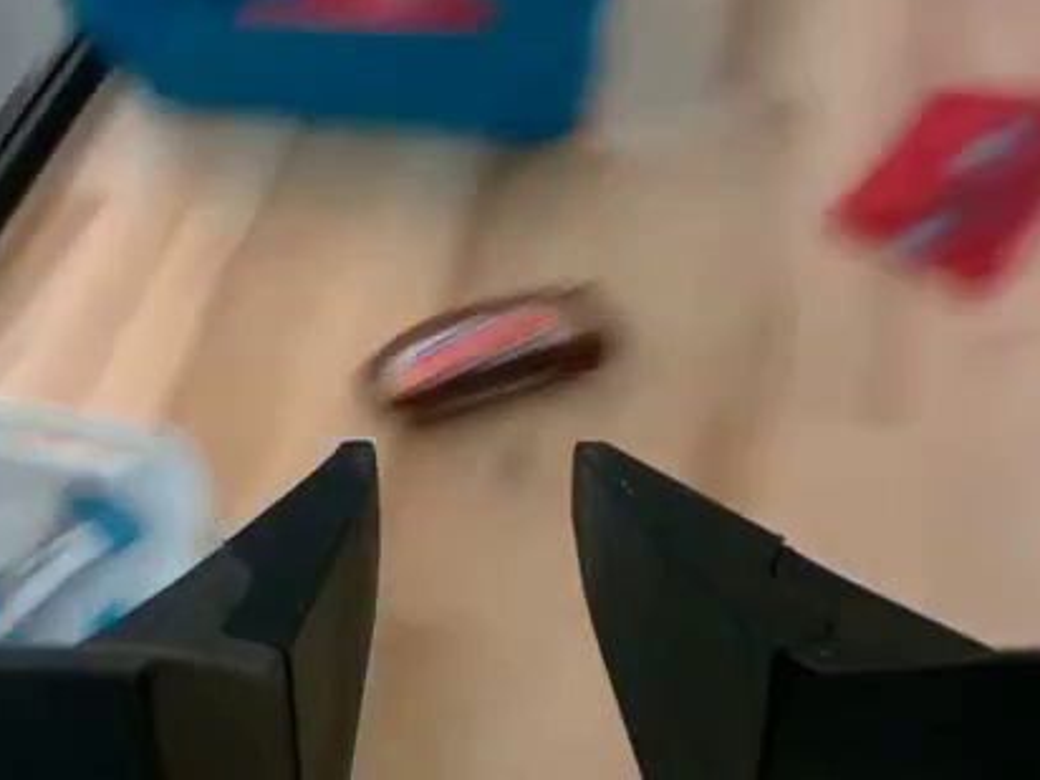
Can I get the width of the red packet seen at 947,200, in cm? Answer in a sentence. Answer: Edge to edge, the red packet seen at 947,200 spans 6.0cm.
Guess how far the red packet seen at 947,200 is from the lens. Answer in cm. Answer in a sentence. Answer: From the viewpoint of this photo, the red packet seen at 947,200 is 32.5cm away.
